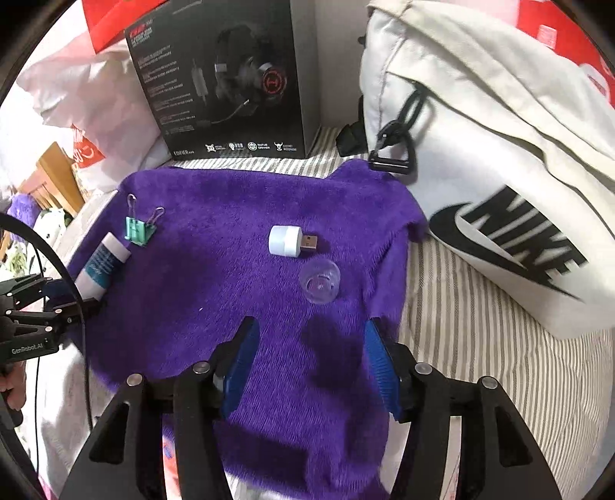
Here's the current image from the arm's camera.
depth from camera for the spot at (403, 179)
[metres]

Around 0.154 meters.

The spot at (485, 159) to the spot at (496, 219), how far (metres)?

Around 0.039 meters.

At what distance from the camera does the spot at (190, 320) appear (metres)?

Around 0.160 meters.

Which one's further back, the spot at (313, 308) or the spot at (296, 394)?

The spot at (313, 308).

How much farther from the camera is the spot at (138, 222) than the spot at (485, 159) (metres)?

Around 0.095 meters.

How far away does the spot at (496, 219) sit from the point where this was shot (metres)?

Around 0.114 meters.

